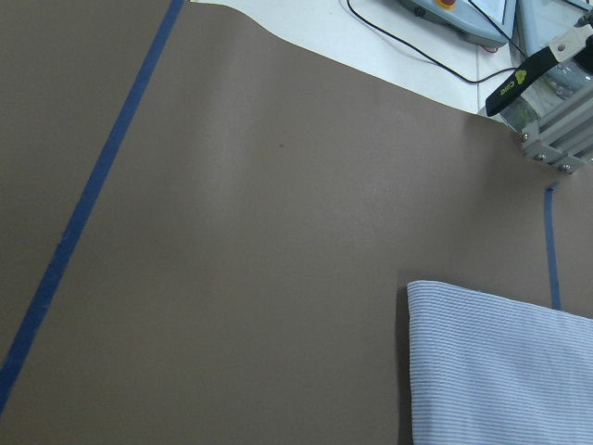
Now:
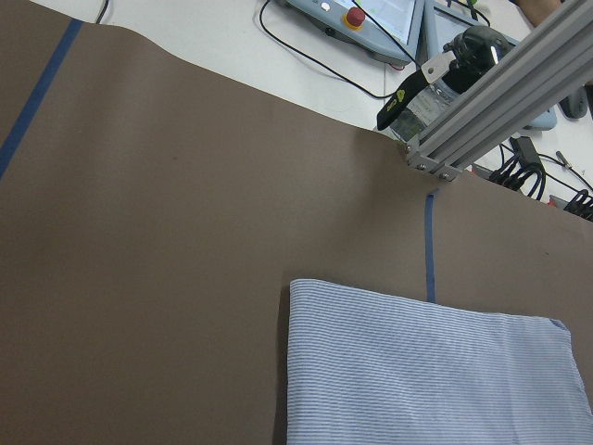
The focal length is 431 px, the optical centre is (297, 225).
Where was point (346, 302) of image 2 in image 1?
[471, 308]
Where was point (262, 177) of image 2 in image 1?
[371, 167]
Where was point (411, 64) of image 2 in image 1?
[506, 46]
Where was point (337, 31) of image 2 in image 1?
[428, 10]
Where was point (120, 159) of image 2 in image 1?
[227, 146]
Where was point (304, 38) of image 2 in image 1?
[392, 19]
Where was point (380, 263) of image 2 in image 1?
[500, 264]
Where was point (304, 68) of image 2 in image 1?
[393, 50]
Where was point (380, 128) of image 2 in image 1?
[490, 114]
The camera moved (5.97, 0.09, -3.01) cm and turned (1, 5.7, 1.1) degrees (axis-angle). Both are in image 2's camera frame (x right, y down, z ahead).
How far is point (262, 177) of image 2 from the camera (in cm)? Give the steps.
In image 1: (371, 167)
Lens distortion: small
With the camera's turn undone = (371, 167) rotated by (-1, -5.7, -1.1) degrees = (326, 174)
Parallax in x = 326 - 262 = 64 px
Pixels from centre = 326 - 297 = 29 px
Depth = (focal length × move right - pixels from centre × move ahead) / parallax = (431 × 5.97 - 29 × (-3.01)) / 64 = (2573.07 - (-87.29)) / 64 = 2660.36 / 64 = 41.6 cm
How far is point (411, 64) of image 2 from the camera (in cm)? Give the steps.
In image 1: (506, 46)
Lens distortion: small
With the camera's turn undone = (506, 46) rotated by (-1, -5.7, -1.1) degrees = (451, 58)
Parallax in x = 451 - 411 = 40 px
Pixels from centre = 451 - 297 = 154 px
Depth = (focal length × move right - pixels from centre × move ahead) / parallax = (431 × 5.97 - 154 × (-3.01)) / 40 = (2573.07 - (-463.54)) / 40 = 3036.61 / 40 = 75.9 cm
